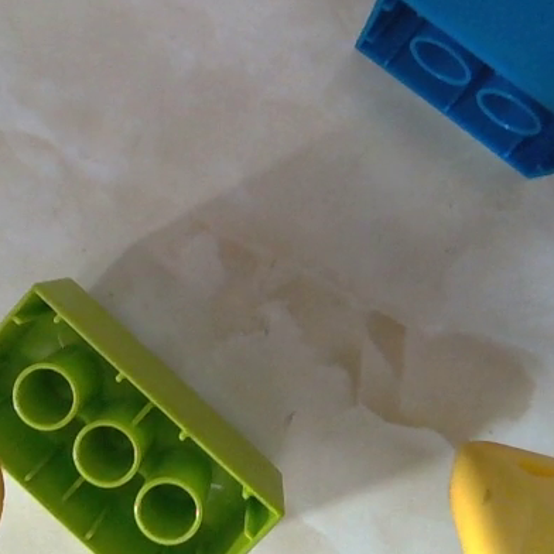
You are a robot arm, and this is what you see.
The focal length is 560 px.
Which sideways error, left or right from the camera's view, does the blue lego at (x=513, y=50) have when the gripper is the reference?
Right
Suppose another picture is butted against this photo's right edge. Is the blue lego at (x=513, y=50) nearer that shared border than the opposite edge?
Yes
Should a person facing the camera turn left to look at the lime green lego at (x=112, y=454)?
No
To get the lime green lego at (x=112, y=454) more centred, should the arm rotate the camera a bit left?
Yes
